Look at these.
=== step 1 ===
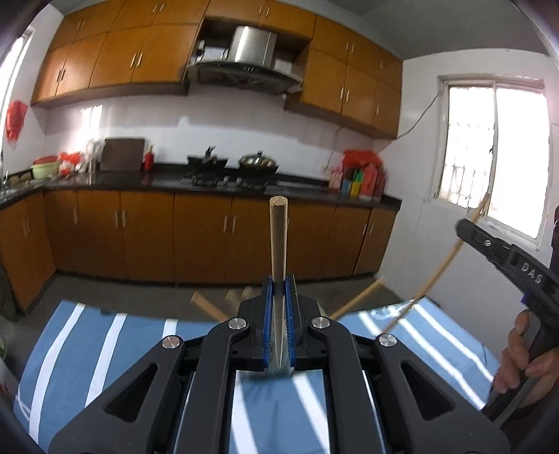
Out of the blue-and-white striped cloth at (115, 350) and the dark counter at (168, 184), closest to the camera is the blue-and-white striped cloth.
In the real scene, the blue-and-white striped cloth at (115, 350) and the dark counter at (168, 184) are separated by 1.2m, point to point.
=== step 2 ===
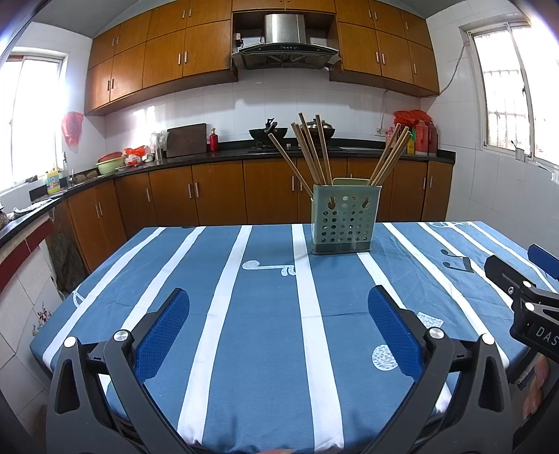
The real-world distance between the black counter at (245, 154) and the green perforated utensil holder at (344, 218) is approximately 1.2m.
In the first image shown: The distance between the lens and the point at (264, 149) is 1.9m.
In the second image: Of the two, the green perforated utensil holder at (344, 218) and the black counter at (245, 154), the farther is the black counter.
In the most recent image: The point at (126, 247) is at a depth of 0.5m.
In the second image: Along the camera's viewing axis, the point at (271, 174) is 1.5m out.
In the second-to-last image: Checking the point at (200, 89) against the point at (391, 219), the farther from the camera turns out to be the point at (391, 219).
